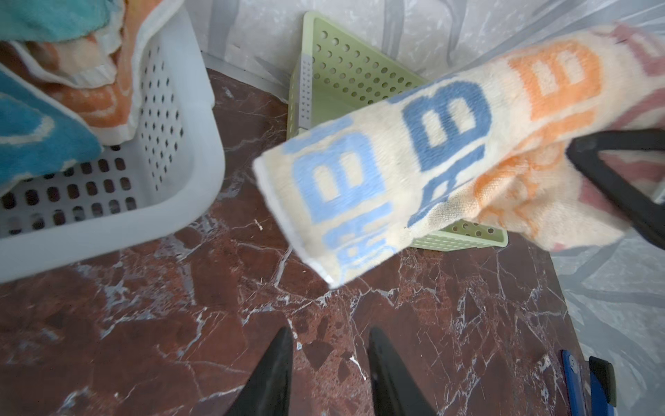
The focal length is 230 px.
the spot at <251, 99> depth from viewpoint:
269 millimetres.
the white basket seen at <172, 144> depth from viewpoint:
141 millimetres.
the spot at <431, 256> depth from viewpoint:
348 millimetres.
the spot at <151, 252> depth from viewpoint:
182 millimetres.
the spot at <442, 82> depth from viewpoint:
131 millimetres.
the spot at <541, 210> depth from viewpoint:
166 millimetres.
